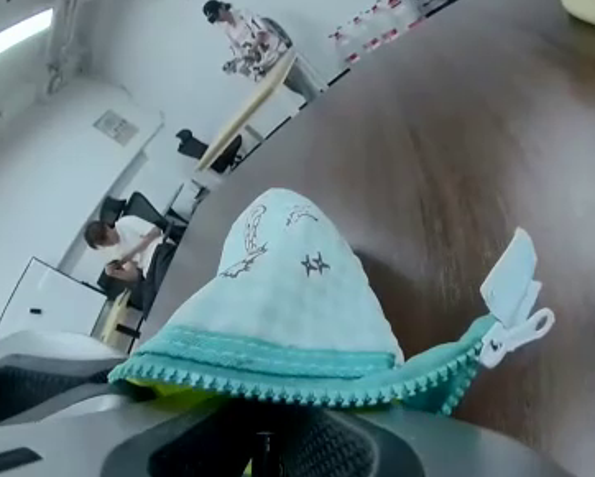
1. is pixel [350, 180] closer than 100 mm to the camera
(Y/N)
N
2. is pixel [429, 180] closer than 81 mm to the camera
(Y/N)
N
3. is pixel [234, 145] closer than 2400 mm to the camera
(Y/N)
N
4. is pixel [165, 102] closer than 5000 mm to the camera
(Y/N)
Y
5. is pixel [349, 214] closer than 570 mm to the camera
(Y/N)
Y
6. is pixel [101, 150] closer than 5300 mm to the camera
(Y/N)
Y
